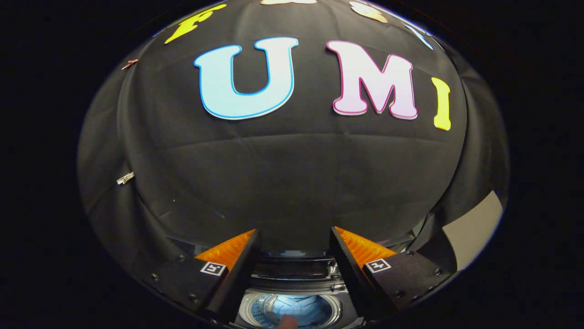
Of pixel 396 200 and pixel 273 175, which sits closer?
pixel 273 175

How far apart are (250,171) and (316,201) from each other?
0.29m

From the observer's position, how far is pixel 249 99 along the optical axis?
0.38 m

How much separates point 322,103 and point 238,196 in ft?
1.59

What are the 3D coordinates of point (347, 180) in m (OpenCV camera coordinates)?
(0.194, 0.041, 0.539)

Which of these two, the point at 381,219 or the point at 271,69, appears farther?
the point at 381,219

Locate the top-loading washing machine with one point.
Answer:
(292,310)

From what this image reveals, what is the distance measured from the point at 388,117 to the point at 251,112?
0.46 m

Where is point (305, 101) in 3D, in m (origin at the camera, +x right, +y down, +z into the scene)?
(0.027, -0.235, 0.401)

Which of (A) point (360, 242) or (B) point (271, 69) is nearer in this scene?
(A) point (360, 242)

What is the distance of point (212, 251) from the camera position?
91 millimetres

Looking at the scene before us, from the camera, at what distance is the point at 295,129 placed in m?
0.44

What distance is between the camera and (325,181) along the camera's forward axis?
0.54 metres

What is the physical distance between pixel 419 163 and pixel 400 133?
0.739 feet

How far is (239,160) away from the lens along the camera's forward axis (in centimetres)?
47.6

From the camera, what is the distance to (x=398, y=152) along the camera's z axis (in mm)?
491

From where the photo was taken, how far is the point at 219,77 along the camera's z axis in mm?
331

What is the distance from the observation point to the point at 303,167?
50.6cm

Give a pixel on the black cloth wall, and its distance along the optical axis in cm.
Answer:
[292, 183], 53.2 cm
